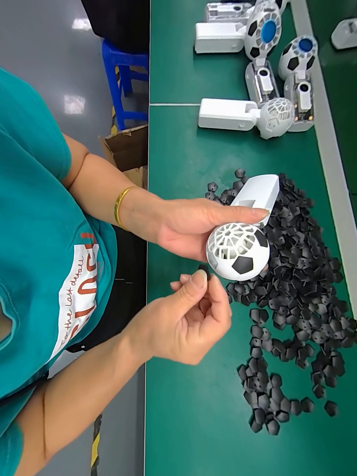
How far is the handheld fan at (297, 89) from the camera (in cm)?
33.0
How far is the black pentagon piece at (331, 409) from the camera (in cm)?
25.8
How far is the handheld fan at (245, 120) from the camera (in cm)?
32.2
